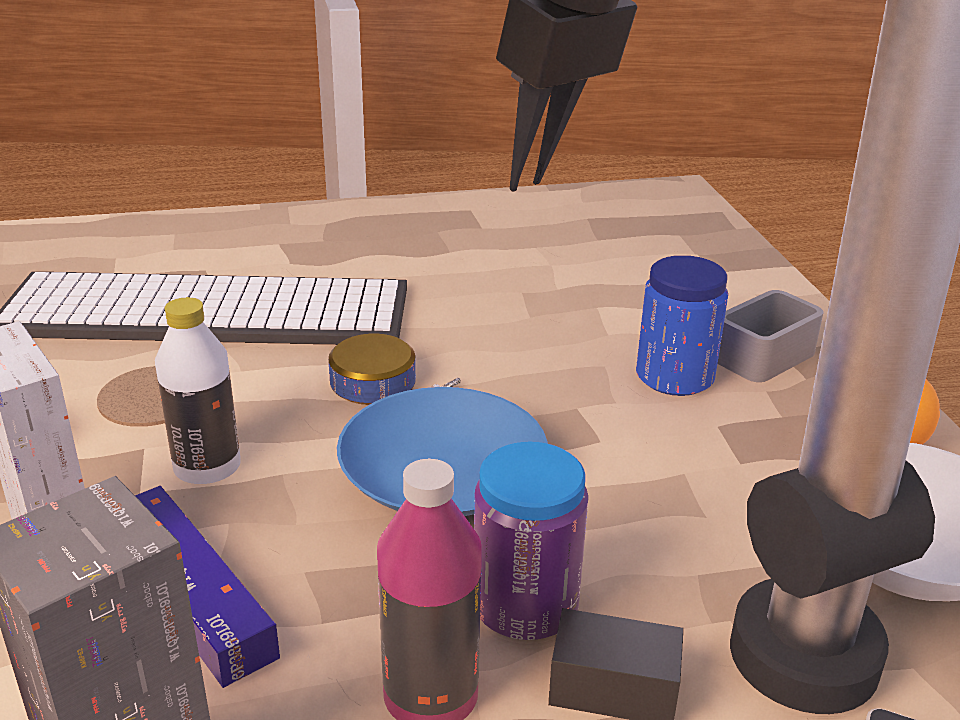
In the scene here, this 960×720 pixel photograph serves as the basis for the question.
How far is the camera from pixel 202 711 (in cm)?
59.2

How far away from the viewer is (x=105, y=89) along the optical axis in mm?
3966

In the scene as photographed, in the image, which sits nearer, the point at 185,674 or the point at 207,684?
the point at 185,674

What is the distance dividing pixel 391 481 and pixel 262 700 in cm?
24.5

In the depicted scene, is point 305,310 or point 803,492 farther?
point 305,310

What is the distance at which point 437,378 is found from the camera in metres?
1.061

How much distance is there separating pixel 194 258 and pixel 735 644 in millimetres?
821

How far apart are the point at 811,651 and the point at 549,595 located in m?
0.179

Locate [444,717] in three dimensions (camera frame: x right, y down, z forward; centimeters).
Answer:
(-2.3, 23.4, 69.1)

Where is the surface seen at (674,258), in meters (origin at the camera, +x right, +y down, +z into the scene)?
(0.190, -0.099, 1.030)

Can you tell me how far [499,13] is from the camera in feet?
12.457

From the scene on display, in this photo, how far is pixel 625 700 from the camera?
696 millimetres

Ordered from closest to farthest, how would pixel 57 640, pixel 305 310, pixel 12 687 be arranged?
pixel 57 640
pixel 12 687
pixel 305 310

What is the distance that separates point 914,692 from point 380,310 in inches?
25.48

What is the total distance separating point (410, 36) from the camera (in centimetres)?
384.5

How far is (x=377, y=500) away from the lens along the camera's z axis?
84.4 centimetres

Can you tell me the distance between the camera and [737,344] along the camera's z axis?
41.89 inches
